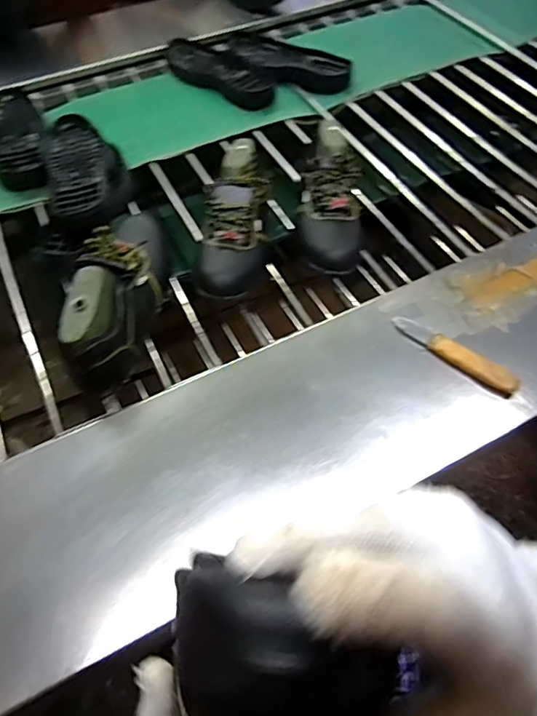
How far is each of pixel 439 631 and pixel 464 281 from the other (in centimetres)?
60.7

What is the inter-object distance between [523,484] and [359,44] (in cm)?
111.6

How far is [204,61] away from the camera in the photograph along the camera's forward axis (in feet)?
3.575

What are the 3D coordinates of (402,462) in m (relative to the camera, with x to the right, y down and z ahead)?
(0.144, 0.112, 0.562)

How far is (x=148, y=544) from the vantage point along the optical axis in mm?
516

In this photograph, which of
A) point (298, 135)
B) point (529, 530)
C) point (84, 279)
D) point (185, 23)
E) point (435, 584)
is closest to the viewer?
point (435, 584)

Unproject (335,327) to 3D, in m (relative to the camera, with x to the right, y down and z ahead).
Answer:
(0.085, -0.040, 0.669)

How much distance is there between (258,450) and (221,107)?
741mm

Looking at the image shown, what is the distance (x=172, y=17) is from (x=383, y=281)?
1024 mm

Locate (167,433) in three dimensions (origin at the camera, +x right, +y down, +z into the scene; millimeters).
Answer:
(-114, 85, 593)

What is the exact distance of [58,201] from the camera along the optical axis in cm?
80.1

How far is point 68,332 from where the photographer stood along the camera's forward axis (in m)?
0.584

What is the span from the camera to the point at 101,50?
54.32 inches

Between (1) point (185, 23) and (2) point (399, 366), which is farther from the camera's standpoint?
(1) point (185, 23)

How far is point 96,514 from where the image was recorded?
20.90 inches

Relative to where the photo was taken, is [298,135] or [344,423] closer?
[344,423]

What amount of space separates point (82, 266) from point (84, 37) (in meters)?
1.046

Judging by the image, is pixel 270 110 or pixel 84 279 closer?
pixel 84 279

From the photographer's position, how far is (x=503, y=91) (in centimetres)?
106.7

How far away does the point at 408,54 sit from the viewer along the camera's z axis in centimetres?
122.1

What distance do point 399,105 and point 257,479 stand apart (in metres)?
0.846

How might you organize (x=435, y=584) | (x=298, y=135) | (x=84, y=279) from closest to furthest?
(x=435, y=584) < (x=84, y=279) < (x=298, y=135)

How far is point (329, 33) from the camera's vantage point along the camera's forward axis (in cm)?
123.3
